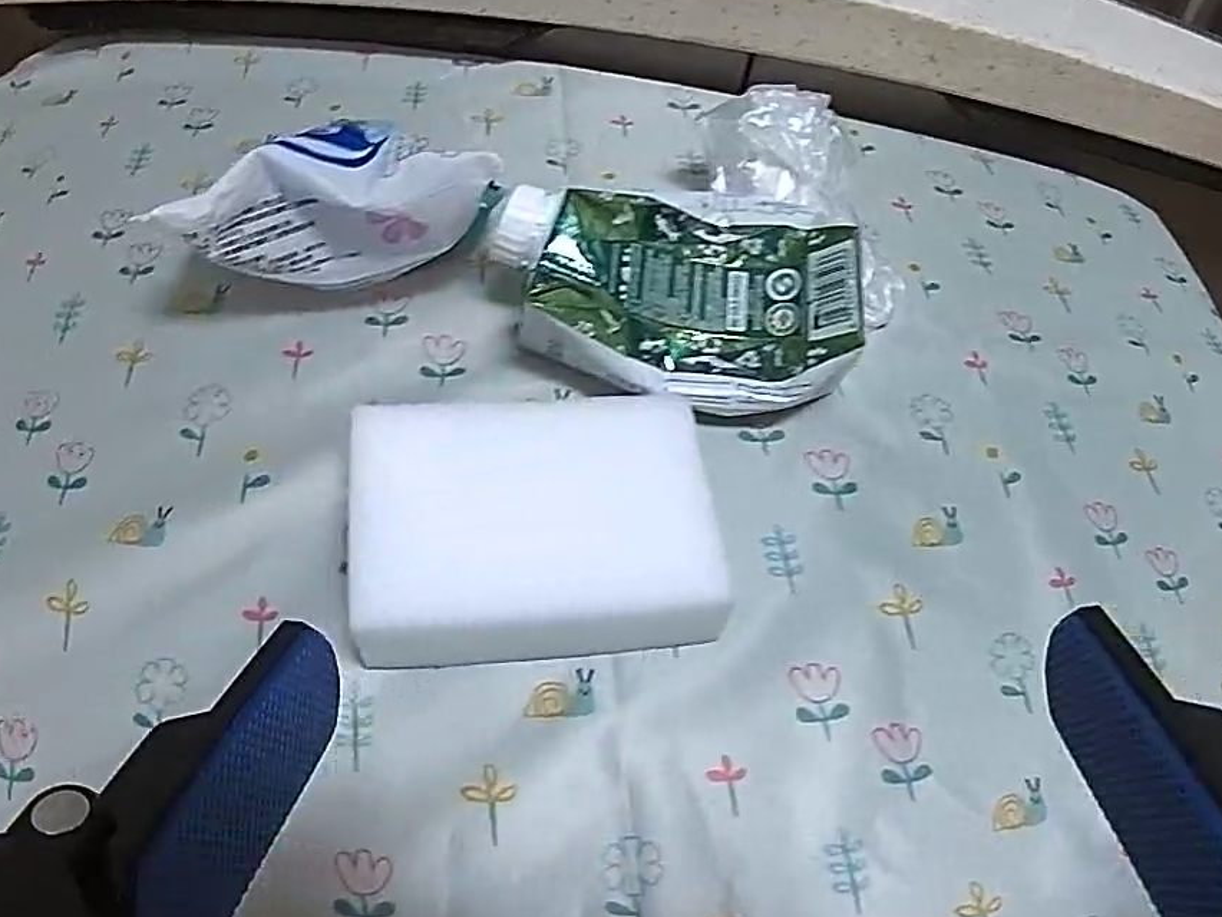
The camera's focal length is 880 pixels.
If I want to set a napkin beside the white rectangular foam block at pixel x=532, y=525 on the side away from the crumpled white printed wrapper, which side of the white rectangular foam block at pixel x=532, y=525 is that in the image, right or left?
right
When passing the crumpled white printed wrapper over to the white cap at pixel x=519, y=227, does the object travel rightward in the photo?
yes
